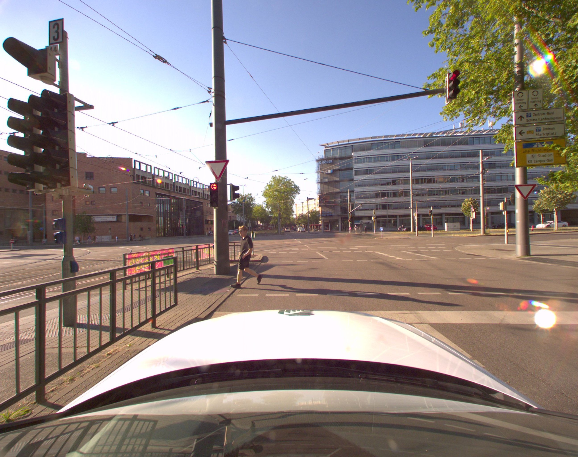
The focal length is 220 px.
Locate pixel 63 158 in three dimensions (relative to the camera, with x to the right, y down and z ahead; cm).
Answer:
(-337, -99, 318)

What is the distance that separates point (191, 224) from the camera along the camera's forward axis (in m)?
71.8

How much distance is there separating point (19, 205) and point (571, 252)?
89.2 meters

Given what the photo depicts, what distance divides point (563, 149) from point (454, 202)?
185ft

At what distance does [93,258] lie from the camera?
14.9 metres

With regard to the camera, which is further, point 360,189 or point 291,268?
point 360,189

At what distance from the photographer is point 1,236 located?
51.1 m

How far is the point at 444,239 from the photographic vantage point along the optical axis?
21077mm

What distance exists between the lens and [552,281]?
5883mm

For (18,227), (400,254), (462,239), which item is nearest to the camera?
(400,254)

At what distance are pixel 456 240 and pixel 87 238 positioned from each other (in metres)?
60.4

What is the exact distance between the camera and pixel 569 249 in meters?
11.2

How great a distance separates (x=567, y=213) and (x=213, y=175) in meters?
100

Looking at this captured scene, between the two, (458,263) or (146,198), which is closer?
(458,263)

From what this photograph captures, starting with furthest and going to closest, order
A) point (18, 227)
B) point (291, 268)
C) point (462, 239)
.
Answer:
point (18, 227), point (462, 239), point (291, 268)

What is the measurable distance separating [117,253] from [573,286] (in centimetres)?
2497

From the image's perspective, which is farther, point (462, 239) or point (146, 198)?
point (146, 198)

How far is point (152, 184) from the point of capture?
6084 cm

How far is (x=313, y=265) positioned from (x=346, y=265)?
4.38ft

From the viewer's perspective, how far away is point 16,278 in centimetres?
838

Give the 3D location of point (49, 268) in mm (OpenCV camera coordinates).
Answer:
(-11997, 2006, 10654)

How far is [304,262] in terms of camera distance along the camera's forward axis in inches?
385

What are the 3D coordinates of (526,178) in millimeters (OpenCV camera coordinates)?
(61465, -12647, 56926)
